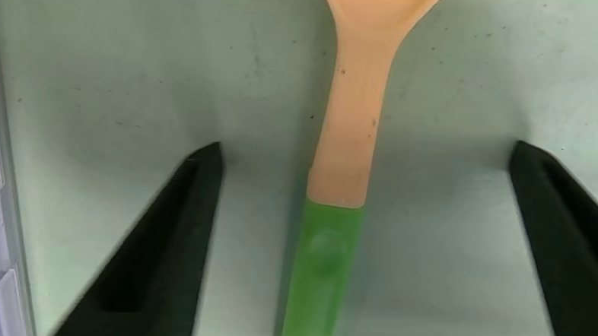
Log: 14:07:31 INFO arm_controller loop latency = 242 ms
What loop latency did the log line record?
242 ms
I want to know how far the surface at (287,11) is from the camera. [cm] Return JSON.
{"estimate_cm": 11.9}
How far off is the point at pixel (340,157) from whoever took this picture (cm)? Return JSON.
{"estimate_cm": 11.8}
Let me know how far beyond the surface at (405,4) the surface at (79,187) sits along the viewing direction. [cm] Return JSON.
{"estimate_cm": 3.5}
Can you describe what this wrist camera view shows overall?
A utensil-like object with a peach-orange upper part and a green lower part lies on a speckled grey-green surface. Two dark gripper fingers reach in from the bottom, one on each side of it. A pale edge of something else runs down the left side of the view.
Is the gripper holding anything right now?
No, its fingers are open and not touching the object between them.
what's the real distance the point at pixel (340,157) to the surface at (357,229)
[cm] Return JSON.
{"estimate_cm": 2.1}
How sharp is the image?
Rather soft and slightly blurry
